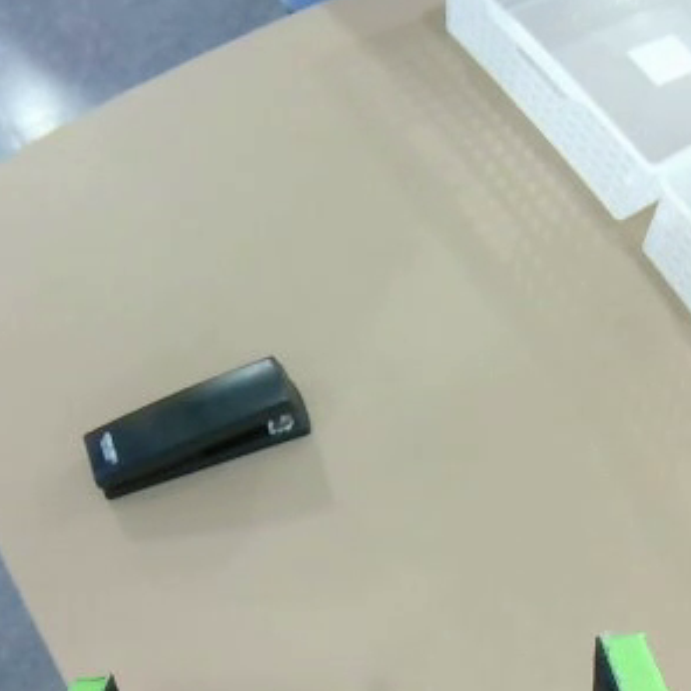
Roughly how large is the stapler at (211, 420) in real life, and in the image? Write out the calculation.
Real size ≈ 11.5 cm
Edge pixels: (90, 461), (298, 392)
Size in the image = √((298 - 90)² + (461 - 392)²) = 219 px
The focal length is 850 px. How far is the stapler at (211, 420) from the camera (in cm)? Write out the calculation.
Distance from the camera = focal length × real size / size in the image = 850 × 11.5 / 219 = 44.6 cm
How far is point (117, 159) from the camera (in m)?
0.53
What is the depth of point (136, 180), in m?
0.53
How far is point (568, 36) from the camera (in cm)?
55.0
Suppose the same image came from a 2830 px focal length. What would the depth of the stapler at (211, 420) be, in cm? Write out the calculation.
Distance from the camera = focal length × real size / size in the image = 2830 × 11.5 / 219 = 148.6 cm
